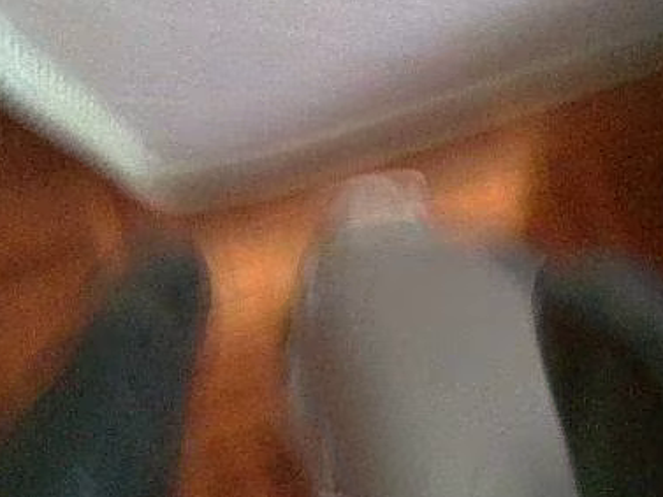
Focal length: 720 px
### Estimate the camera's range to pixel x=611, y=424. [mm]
around 80 millimetres

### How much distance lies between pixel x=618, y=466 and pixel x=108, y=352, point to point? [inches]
around 2.2 inches

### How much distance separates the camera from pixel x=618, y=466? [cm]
around 7.8 centimetres

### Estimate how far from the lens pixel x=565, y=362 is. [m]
around 0.092 metres

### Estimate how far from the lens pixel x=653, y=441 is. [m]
around 0.072 metres

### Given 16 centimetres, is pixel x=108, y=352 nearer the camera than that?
yes

